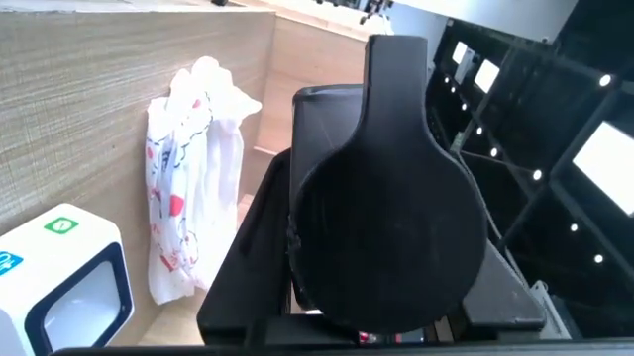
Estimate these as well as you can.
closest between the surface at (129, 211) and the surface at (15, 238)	The surface at (15, 238)
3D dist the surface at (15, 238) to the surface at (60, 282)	0.05m
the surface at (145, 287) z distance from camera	0.49m
